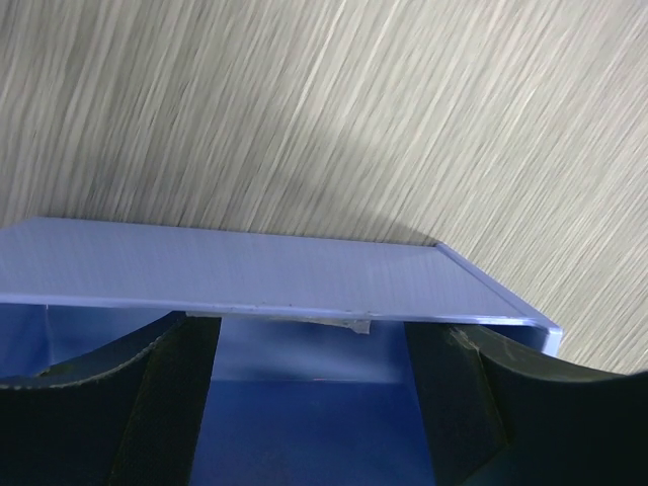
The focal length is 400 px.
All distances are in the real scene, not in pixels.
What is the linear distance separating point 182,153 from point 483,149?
0.12 metres

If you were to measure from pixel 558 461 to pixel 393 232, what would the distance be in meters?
0.12

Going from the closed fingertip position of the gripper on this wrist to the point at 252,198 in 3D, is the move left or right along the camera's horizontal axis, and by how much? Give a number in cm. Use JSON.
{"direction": "left", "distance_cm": 2.5}

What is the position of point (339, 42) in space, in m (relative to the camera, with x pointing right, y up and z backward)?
(0.005, 0.072, -0.140)

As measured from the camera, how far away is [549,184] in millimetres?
170

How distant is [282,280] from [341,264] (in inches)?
1.07

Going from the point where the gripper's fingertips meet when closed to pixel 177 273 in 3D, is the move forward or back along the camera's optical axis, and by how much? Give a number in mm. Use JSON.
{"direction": "back", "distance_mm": 35}

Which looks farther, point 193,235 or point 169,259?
point 193,235

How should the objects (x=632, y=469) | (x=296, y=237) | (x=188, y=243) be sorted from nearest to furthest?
1. (x=632, y=469)
2. (x=188, y=243)
3. (x=296, y=237)

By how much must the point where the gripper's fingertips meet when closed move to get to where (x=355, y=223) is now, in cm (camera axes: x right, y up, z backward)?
(1.6, 2.7, -1.7)

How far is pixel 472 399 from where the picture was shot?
0.284 ft

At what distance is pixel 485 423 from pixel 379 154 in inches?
4.16

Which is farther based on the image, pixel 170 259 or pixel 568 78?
pixel 568 78

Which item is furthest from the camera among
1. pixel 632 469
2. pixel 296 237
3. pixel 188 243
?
pixel 296 237

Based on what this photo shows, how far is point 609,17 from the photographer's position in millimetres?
148

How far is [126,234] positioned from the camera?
141mm

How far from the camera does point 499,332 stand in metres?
0.12

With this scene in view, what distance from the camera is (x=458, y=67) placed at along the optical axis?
14.8 cm

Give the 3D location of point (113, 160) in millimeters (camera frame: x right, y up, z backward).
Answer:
(-78, 31, -145)

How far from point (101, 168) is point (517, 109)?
6.36 inches

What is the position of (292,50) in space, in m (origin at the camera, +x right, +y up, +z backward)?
(-0.012, 0.069, -0.139)

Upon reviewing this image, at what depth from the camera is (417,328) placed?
5.07 inches

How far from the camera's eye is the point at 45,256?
11.5 cm

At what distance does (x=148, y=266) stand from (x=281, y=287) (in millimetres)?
40

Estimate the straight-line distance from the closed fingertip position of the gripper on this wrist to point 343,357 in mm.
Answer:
52

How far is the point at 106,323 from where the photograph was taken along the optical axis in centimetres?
16.7
